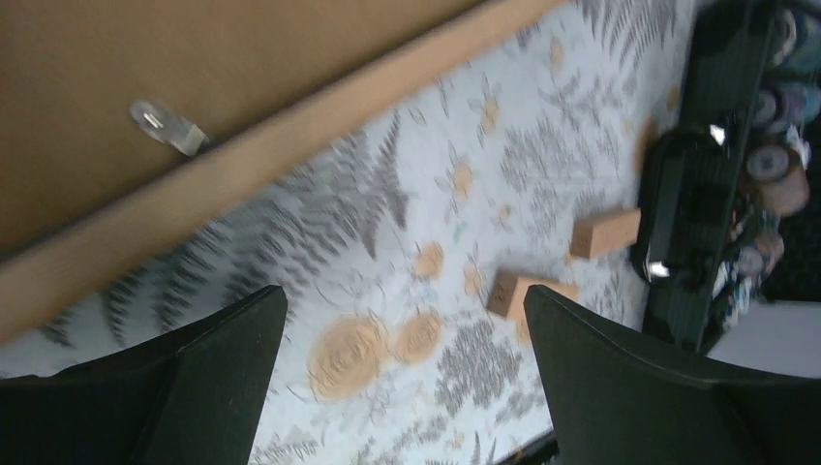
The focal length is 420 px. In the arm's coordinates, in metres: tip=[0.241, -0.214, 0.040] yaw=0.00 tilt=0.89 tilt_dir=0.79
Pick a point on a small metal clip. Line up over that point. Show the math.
Small metal clip: at (167, 126)
Spot straight below the gripper: (356, 265)
Gap right in the image ≈ -0.062 m
Gap up in the image ≈ 0.057 m
Image right, in the arm's axes = (cos(yaw), sin(yaw)) = (cos(0.00), sin(0.00)) = (1.000, 0.000)
Image up, in the arm's axes = (-sin(yaw), cos(yaw)) = (0.000, 1.000)
Move = gap right · image right + gap up · image up = -0.062 · (1.000, 0.000) + 0.057 · (0.000, 1.000) = (-0.062, 0.057) m
Goal = tip + move = (0.241, -0.214) + (-0.062, 0.057) = (0.179, -0.157) m
Distance to move = √((-0.062)² + 0.057²) = 0.084 m
Lined up already (within 0.02 m)? 0.084 ≥ 0.02, so no
